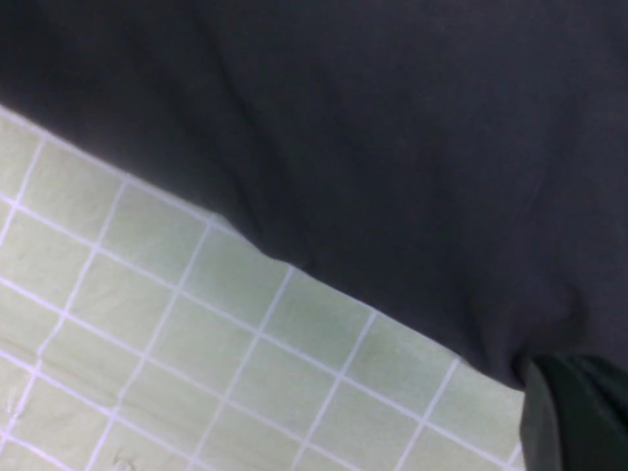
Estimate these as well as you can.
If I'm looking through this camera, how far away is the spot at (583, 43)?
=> ~10.9 inches
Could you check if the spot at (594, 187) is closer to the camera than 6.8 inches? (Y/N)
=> N
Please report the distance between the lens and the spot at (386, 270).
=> ~11.7 inches
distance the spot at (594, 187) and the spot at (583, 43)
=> ~2.7 inches
